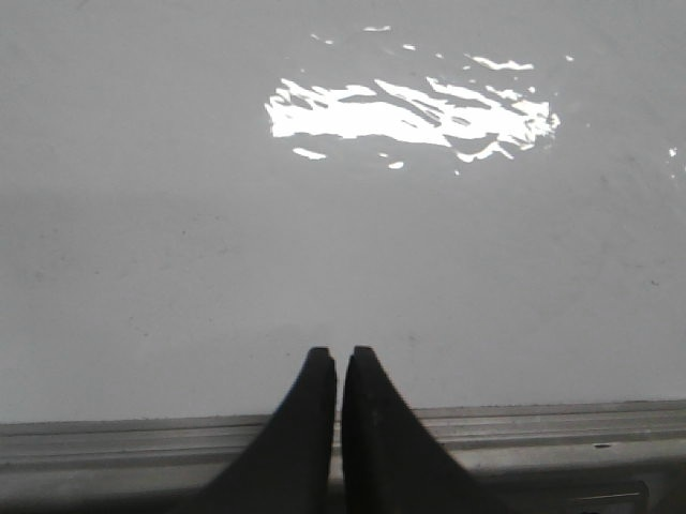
- the depth at pixel 228,338? A rough figure will do. Don't use digits.
- Sixteen centimetres.
- What's the range from the camera to pixel 400,108? A rough figure will do. Don't use digits.
- Eighteen centimetres.
- The rail at 536,424 — depth? A rough figure will do. Don't use digits.
- Sixteen centimetres.
- 30 centimetres — is pixel 213,183 closer than that to the camera? Reply YES or NO.
- YES.
- If I'm looking through this camera, how far away is pixel 549,190? A rough figure will do. Don't use digits.
- Eighteen centimetres.
- Guess how far pixel 545,167 is from the lens. A rough figure will do. Don't use digits.
- Eighteen centimetres.
- Pixel 17,454 is how far from the camera? A rough figure will do. Don't use digits.
- Fourteen centimetres.
- In this picture, how far from the camera is pixel 372,38? A rough figure will do. Don't use digits.
- Eighteen centimetres.
